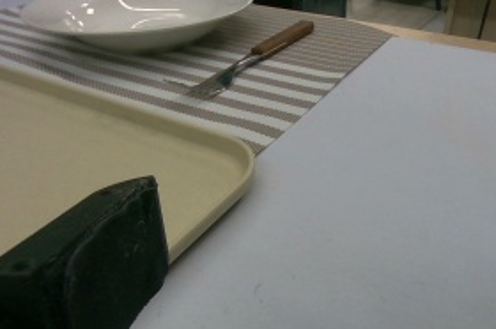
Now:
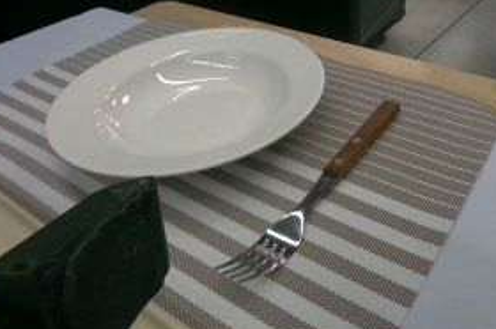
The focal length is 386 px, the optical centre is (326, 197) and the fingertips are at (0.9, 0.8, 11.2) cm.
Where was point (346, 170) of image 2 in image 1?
[269, 53]
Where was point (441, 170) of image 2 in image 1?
[341, 54]
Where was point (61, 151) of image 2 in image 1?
[32, 23]
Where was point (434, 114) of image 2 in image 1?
[340, 31]
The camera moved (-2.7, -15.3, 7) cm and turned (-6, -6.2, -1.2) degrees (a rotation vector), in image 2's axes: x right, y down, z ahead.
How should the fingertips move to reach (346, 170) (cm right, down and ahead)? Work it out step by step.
In image 1: (269, 53)
Lens distortion: small
Corrected for the turn = (269, 53) rotated by (6, 6.2, 1.2) degrees = (313, 6)
Shift in y = 6 − 170 = -164 px
Pixels from centre = 6 − 197 = -191 px
Depth = (focal length × move down − pixels from centre × move ahead) ÷ shift = (386 × (-15.3) − (-191) × 7) ÷ (-164) = (-5905.8 − (-1337)) ÷ (-164) = -4568.8 ÷ (-164) = 27.9 cm
Right of the camera = (x − centre x) × depth ÷ focal length = (346 − 326) × 27.9 ÷ 386 = 1.4 cm
Down from the camera = (y − centre y) × depth ÷ focal length = (170 − 197) × 27.9 ÷ 386 = -2.0 cm
From the fingertips = (right, down, depth) − fingertips = (1.4, -2.0, 27.9) − (0.9, 0.8, 11.2) = (0.5, -2.8, 16.7) cm
Would closing now pinch that exact spot? no
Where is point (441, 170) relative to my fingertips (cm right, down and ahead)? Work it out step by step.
In image 1: (341, 54)
Lens distortion: small
Corrected for the turn = (341, 54) rotated by (6, 6.2, 1.2) degrees = (389, 5)
Shift in y = 5 − 170 = -165 px
Pixels from centre = 5 − 197 = -192 px
Depth = (focal length × move down − pixels from centre × move ahead) ÷ shift = (386 × (-15.3) − (-192) × 7) ÷ (-165) = (-5905.8 − (-1344)) ÷ (-165) = -4561.8 ÷ (-165) = 27.6 cm
Right of the camera = (x − centre x) × depth ÷ focal length = (441 − 326) × 27.6 ÷ 386 = 8.2 cm
Down from the camera = (y − centre y) × depth ÷ focal length = (170 − 197) × 27.6 ÷ 386 = -1.9 cm
From the fingertips = (right, down, depth) − fingertips = (8.2, -1.9, 27.6) − (0.9, 0.8, 11.2) = (7.3, -2.7, 16.4) cm
Would closing now pinch that exact spot? no
